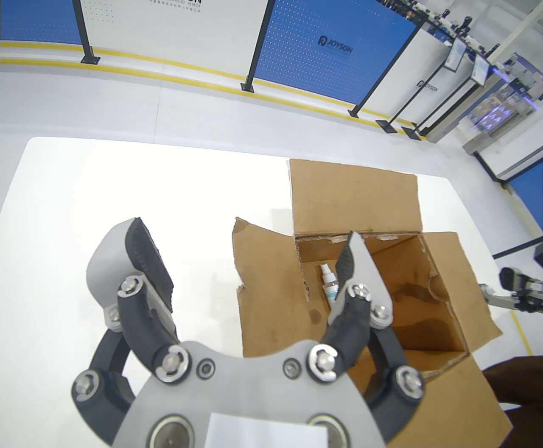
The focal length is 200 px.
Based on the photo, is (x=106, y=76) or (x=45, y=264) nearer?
(x=45, y=264)

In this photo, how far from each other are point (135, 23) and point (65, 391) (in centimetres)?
245.5

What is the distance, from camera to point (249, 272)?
0.687ft

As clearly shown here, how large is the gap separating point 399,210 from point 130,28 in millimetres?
2460

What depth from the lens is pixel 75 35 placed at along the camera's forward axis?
1514 mm

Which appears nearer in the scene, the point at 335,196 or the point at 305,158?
the point at 335,196

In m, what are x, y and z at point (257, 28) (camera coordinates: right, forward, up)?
(0.003, 1.727, 1.781)

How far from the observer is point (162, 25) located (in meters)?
1.602

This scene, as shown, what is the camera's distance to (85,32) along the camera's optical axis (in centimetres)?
150.2

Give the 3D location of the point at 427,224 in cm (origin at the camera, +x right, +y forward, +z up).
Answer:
(61.6, 70.4, 0.7)

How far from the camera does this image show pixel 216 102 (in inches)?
74.77

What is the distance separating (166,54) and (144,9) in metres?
0.375

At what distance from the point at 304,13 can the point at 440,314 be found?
7.926 feet

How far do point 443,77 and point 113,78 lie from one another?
12.229 ft

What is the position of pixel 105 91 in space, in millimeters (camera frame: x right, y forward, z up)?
(-1236, 1558, 1098)

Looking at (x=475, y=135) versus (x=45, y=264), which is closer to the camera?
(x=45, y=264)

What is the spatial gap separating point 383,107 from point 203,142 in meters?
2.632

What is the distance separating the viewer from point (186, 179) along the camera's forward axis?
0.473 m

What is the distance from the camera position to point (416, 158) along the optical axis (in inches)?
107.05

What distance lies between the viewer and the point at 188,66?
1.952 m

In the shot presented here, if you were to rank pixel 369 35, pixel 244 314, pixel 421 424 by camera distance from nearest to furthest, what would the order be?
pixel 244 314, pixel 421 424, pixel 369 35

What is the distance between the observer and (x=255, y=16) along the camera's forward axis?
5.378ft

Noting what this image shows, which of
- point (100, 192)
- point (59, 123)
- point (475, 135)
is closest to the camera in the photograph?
point (100, 192)
